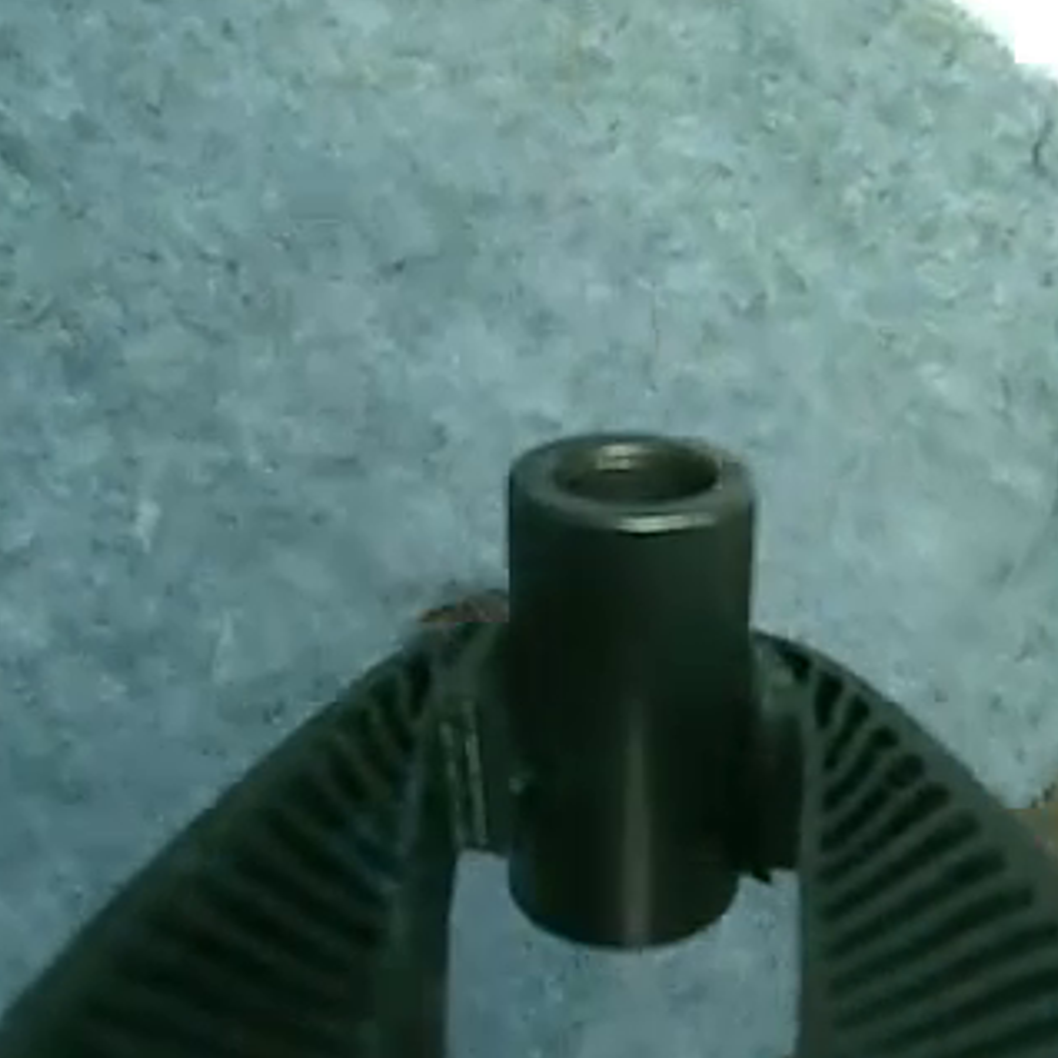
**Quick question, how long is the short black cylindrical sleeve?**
3.8cm

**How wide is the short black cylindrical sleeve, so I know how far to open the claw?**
1.8cm

